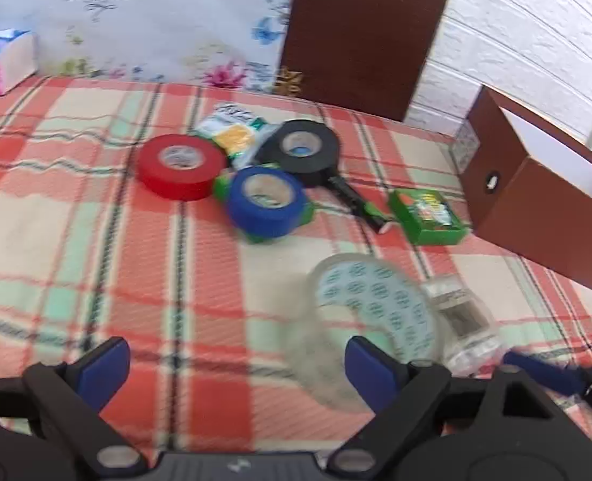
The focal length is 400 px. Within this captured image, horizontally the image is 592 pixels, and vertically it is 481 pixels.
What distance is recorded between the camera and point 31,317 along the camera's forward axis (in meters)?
0.19

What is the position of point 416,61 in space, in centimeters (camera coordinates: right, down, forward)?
(18.0, -25.4, 51.6)

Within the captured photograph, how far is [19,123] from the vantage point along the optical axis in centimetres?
31.9

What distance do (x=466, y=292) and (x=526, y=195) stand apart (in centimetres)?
14.9

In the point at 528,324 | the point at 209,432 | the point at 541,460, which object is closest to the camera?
the point at 541,460

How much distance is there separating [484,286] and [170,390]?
0.943 ft

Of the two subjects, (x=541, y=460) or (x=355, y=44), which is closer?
(x=541, y=460)

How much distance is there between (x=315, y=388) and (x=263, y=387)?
29mm

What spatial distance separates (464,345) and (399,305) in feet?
0.17

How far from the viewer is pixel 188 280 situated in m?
0.25

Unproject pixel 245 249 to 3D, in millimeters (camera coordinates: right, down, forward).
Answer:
(-36, 6, 287)

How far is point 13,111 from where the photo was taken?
330mm

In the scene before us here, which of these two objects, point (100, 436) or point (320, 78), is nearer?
point (100, 436)

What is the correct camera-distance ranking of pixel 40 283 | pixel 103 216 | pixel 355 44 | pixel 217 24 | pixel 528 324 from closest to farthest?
pixel 40 283 < pixel 103 216 < pixel 528 324 < pixel 217 24 < pixel 355 44

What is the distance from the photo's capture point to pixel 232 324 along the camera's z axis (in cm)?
23.6

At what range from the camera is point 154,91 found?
0.43m

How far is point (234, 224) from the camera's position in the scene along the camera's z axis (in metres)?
0.30

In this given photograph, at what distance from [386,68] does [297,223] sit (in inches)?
13.72

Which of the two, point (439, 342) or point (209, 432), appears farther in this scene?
point (439, 342)

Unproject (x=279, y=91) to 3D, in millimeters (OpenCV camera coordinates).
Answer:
(-19, -203, 520)

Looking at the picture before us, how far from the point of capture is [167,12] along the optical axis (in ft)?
1.36

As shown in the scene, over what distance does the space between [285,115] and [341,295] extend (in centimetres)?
27.1

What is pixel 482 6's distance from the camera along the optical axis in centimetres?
48.6
